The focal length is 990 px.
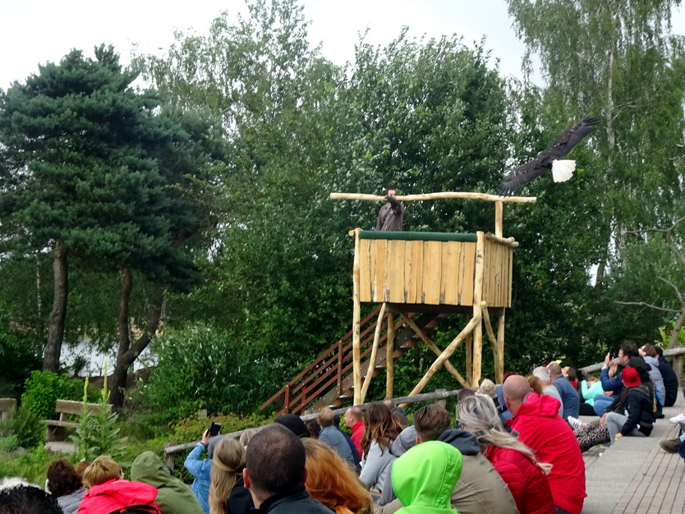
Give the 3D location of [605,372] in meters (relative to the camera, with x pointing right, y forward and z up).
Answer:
(3.88, 14.48, -1.70)

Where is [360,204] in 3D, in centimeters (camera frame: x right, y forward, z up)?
(44, 2429, 131)

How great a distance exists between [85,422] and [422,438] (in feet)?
37.7

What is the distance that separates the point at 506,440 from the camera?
227 inches

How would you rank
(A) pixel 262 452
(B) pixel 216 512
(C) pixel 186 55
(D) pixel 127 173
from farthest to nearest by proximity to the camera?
(C) pixel 186 55
(D) pixel 127 173
(B) pixel 216 512
(A) pixel 262 452

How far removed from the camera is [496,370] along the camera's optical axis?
17.9 metres

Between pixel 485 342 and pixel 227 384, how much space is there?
6.54 m

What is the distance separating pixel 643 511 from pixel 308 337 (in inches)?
687

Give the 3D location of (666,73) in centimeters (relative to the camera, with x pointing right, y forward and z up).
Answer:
(1037, 3125, 588)

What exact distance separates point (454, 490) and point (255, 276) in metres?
21.5

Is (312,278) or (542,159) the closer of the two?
(542,159)

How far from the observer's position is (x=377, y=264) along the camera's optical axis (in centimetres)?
1639

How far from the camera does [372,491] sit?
24.5ft

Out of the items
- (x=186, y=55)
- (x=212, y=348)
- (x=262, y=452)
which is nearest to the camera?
(x=262, y=452)

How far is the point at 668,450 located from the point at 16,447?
16.0 m

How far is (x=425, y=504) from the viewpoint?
4.34 meters

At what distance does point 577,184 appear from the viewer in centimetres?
2537

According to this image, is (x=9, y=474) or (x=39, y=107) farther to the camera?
(x=39, y=107)

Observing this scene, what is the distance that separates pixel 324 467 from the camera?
4041mm

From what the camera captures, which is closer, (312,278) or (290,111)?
(312,278)

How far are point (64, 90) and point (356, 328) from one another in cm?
1635

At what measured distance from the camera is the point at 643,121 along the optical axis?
3063cm

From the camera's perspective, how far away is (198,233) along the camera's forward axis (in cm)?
3360
